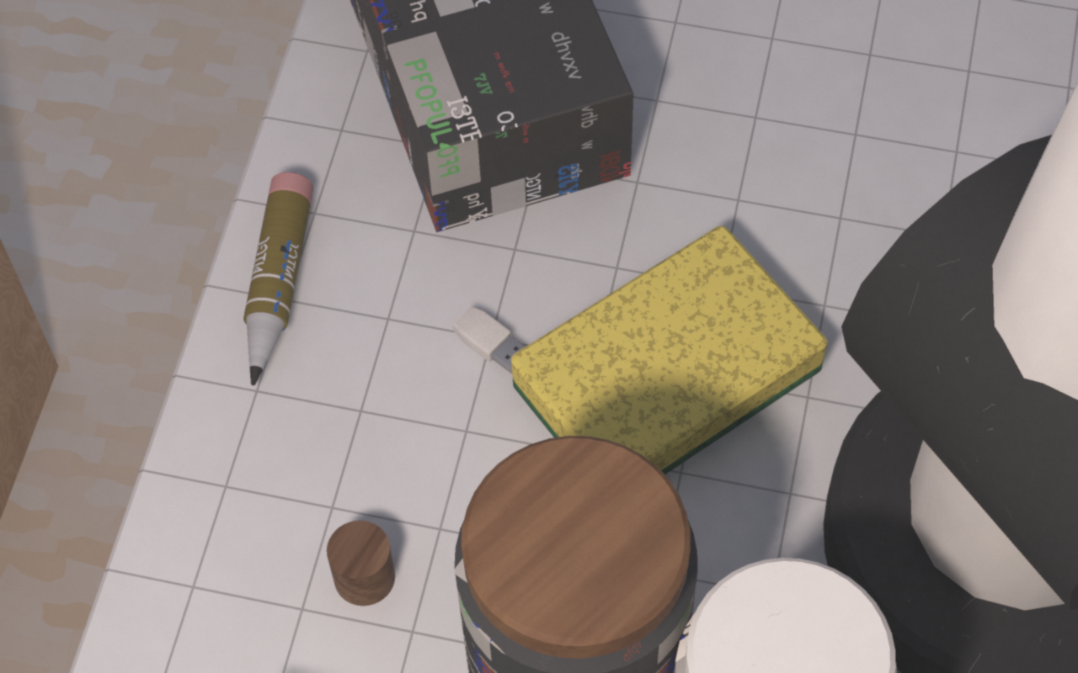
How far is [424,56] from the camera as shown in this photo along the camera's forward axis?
2.906 feet

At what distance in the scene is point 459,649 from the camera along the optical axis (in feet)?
2.702

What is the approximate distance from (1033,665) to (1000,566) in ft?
0.145

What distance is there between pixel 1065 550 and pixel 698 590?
197 millimetres

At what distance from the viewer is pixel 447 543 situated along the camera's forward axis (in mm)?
846

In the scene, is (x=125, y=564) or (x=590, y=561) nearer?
(x=590, y=561)

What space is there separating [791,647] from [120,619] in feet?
0.958

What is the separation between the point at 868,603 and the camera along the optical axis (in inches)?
26.91

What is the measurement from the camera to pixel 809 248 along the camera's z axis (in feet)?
2.987

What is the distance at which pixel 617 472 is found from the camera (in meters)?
0.697

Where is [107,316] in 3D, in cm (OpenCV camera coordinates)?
(-33.9, -1.6, 165.4)

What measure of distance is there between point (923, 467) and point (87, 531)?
921 mm

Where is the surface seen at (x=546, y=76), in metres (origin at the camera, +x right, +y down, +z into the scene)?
(0.003, -0.109, 0.880)

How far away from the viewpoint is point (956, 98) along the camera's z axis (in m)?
0.948

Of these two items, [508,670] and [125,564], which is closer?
[508,670]

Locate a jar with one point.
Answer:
(575, 563)

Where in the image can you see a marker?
(276,266)

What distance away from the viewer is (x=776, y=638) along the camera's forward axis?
67.8 cm
